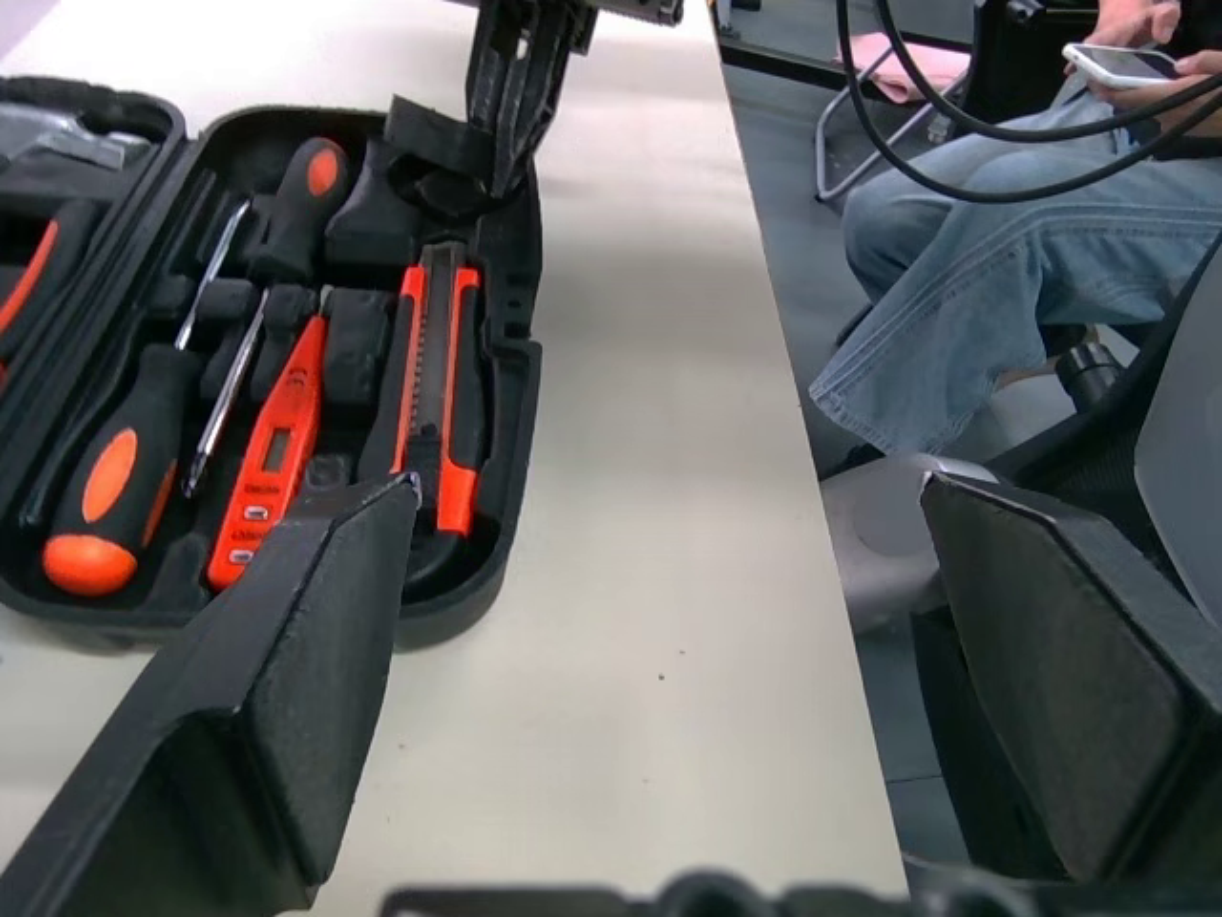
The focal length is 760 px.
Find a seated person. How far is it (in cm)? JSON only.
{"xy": [993, 247], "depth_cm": 77.3}
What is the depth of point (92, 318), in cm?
24.1
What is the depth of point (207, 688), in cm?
5.9
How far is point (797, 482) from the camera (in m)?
0.264
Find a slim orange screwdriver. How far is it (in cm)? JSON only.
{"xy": [268, 459], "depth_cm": 22.2}
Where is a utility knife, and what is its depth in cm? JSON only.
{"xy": [443, 392], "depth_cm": 24.3}
